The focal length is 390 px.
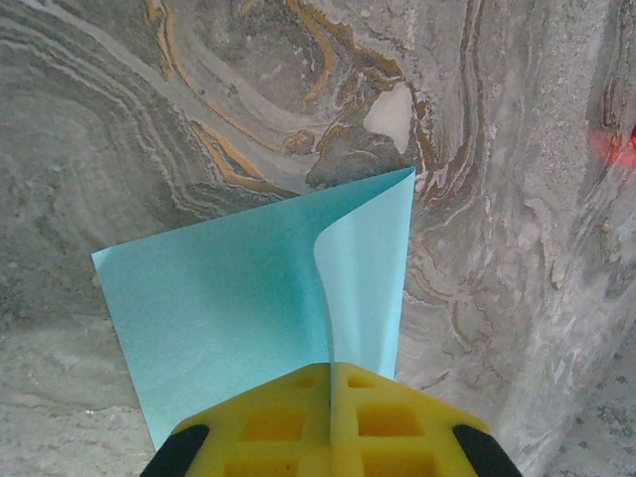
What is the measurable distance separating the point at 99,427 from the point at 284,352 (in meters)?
0.052

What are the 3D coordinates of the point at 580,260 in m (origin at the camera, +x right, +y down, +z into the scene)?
(0.187, 0.016, 0.281)

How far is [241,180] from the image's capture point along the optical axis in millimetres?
95

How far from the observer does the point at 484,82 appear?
13.8cm

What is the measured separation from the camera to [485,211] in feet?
0.561

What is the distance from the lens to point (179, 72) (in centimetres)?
7.8

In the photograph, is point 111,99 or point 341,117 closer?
point 111,99

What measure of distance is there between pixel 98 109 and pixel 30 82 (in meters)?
0.011

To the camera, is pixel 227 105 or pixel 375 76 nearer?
pixel 227 105

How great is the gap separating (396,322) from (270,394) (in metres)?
0.093

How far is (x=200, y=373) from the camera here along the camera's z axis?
10.7 centimetres

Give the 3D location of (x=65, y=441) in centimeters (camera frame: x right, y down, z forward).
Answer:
(-6.2, 4.9, 9.3)

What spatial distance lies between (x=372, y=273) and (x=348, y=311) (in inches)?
0.60

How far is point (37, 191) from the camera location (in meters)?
0.071

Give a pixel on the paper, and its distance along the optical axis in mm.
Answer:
(230,299), 103 mm

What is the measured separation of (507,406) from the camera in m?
0.307

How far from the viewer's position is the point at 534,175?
0.612 feet

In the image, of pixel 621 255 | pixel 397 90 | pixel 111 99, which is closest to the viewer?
pixel 111 99
